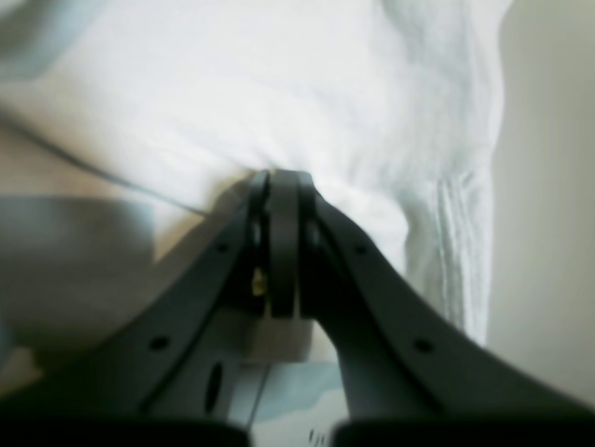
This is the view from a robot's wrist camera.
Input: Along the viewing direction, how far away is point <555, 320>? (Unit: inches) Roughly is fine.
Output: 7 in
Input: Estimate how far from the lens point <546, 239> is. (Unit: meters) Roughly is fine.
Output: 0.16 m
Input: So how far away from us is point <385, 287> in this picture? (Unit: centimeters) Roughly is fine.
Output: 7 cm
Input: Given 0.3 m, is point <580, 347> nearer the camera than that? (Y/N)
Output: Y
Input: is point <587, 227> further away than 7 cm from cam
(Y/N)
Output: Y
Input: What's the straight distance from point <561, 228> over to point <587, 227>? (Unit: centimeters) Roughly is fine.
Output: 2 cm
